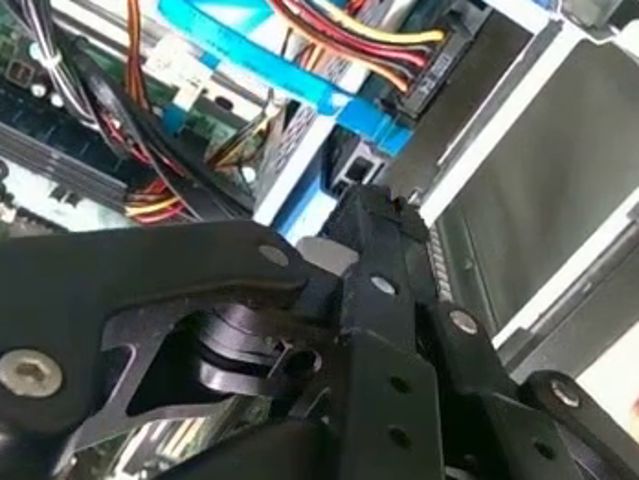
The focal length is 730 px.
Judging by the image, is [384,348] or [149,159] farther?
[149,159]

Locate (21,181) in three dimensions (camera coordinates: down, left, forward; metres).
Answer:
(-0.029, 0.149, 0.366)

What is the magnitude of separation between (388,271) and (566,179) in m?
0.161

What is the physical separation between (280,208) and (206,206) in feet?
0.247

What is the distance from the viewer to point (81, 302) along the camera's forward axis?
83mm

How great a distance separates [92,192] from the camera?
1.171ft

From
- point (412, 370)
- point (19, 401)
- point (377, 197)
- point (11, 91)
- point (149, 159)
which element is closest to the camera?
point (19, 401)

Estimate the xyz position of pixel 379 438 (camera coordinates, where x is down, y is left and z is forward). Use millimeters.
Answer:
(22, -7, 79)

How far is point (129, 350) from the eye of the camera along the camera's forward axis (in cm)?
9.5

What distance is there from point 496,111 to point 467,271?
12.3 centimetres

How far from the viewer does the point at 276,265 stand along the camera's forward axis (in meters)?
0.116

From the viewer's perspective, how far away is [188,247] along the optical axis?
0.104m

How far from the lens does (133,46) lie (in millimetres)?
302

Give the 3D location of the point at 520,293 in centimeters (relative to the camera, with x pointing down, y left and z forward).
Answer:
(2.0, -7.5, 26.9)

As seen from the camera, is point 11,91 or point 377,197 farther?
point 11,91

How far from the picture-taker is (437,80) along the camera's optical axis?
0.616ft

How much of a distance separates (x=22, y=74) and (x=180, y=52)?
89 millimetres

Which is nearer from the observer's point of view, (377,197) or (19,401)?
(19,401)

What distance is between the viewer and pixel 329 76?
0.230 meters

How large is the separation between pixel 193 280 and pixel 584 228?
0.184 m

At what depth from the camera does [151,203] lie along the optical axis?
0.297m

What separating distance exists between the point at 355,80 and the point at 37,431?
5.87 inches

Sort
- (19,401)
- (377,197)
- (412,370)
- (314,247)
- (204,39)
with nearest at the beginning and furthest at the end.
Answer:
1. (19,401)
2. (412,370)
3. (314,247)
4. (377,197)
5. (204,39)
